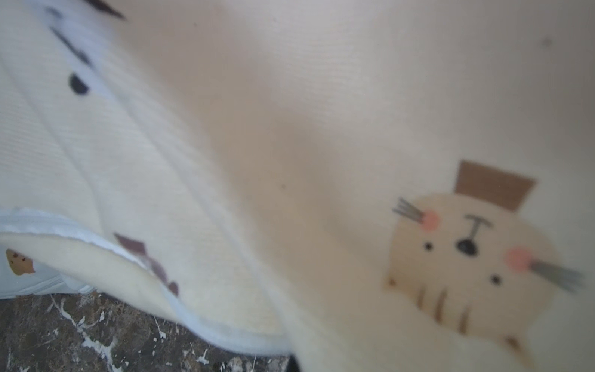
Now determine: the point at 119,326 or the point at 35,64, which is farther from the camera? The point at 119,326.
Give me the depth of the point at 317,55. 8.3 cm.
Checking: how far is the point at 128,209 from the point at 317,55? 7.6 cm.
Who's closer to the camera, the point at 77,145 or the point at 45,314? The point at 77,145.
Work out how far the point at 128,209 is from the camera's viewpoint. 8.3 cm.
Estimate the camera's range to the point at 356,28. 8.2 cm.
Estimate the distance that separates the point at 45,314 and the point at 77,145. 42.7 cm.
